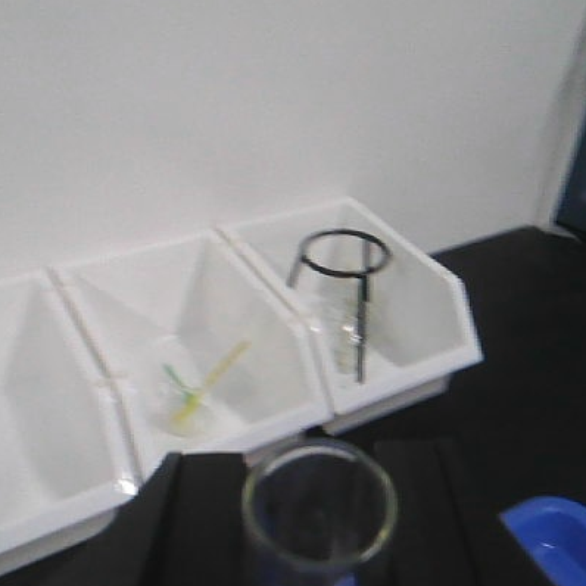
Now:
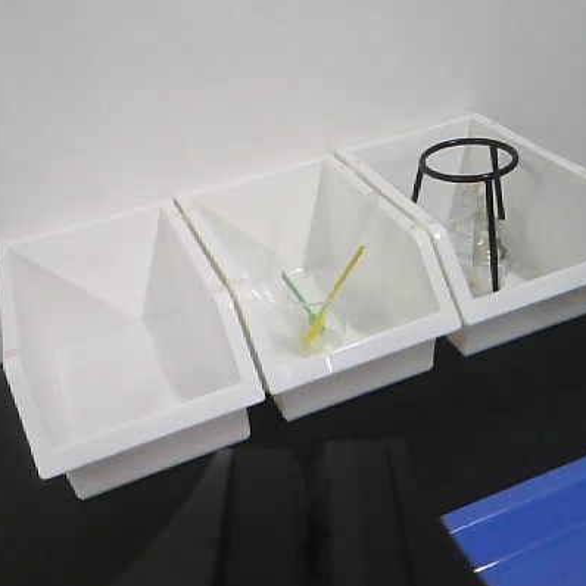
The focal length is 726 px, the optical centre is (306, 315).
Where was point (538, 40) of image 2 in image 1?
[404, 134]
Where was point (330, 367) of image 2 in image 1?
hidden
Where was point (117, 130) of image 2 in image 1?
out of view
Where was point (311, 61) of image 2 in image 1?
[196, 142]
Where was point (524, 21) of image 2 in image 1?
[394, 117]
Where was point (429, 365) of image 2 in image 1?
hidden
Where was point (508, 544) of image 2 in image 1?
out of view
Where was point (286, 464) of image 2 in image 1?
on the gripper
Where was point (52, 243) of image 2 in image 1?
out of view
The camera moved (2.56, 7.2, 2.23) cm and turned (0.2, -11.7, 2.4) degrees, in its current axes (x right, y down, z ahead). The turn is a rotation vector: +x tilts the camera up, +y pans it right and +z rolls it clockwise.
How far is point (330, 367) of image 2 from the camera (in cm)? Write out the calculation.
Match in image 1: hidden, so can't triangulate
Estimated depth ≈ 52.0 cm
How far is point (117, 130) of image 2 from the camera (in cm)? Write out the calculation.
Match in image 1: out of view, so can't triangulate
Estimated depth ≈ 61.3 cm
